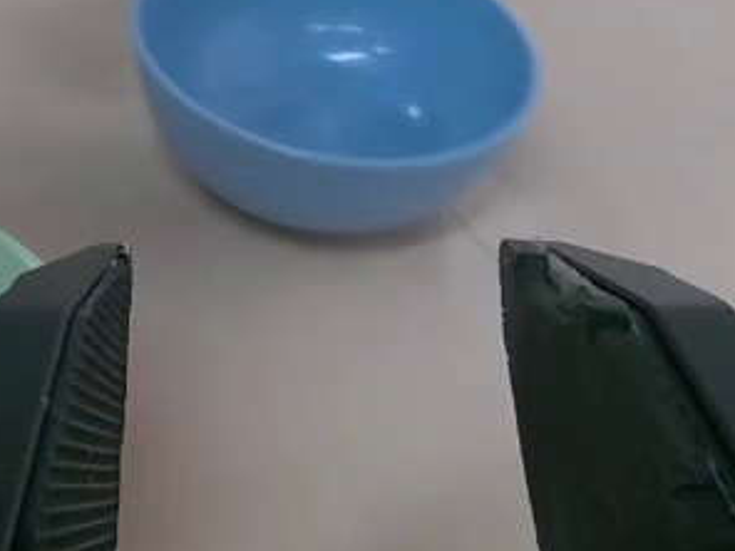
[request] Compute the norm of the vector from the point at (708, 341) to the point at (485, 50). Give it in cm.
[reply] 29.6 cm
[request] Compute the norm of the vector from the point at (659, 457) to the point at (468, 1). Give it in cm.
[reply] 31.2 cm
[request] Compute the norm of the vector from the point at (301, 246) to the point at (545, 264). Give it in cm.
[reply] 23.9 cm
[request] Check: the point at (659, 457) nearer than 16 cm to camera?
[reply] yes
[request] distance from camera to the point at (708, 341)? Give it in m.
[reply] 0.076 m
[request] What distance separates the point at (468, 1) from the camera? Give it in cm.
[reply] 36.0 cm
